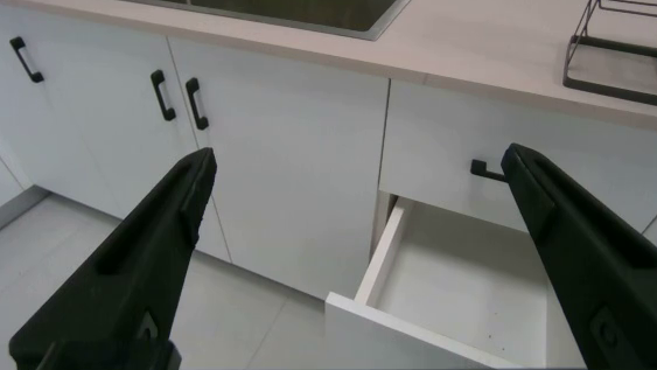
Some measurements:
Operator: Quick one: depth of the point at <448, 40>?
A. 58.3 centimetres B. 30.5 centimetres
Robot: A
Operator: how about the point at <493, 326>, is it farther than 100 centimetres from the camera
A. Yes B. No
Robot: B
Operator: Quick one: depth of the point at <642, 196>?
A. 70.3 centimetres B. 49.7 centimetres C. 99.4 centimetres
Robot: B
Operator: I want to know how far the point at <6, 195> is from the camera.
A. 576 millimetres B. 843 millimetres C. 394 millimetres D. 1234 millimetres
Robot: D
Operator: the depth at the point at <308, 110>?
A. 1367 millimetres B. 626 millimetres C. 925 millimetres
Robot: B
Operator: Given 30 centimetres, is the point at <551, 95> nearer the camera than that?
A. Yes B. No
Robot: B
